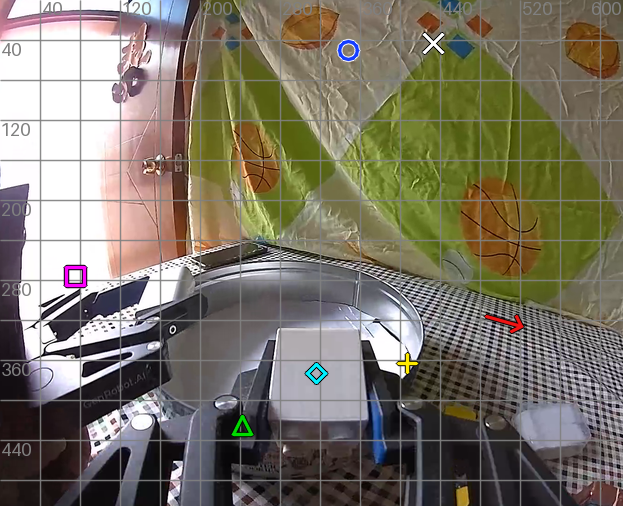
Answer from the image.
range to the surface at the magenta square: 123.7 centimetres
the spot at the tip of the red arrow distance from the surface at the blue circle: 56.5 centimetres
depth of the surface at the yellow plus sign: 25.1 centimetres
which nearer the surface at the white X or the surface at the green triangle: the surface at the green triangle
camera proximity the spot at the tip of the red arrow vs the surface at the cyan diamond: the surface at the cyan diamond
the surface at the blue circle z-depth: 43.6 centimetres
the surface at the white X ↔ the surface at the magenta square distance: 187.9 centimetres
